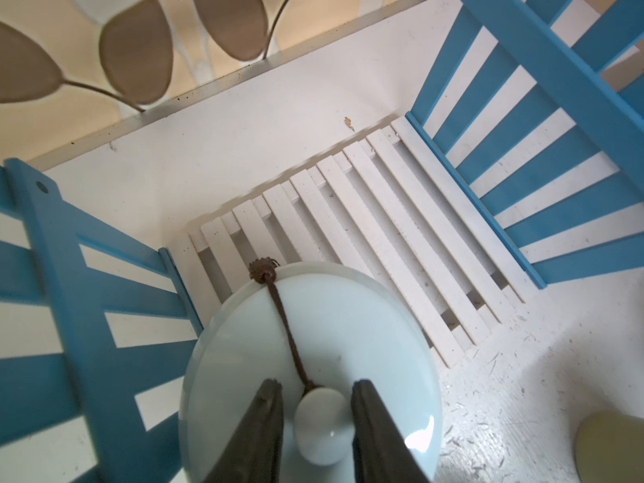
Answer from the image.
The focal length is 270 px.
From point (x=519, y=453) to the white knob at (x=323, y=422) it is 24.6 cm.
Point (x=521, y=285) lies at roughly 25.1 cm from the camera.
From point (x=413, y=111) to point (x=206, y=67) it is 24.0 cm.
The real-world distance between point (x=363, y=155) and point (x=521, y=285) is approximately 18.7 cm.
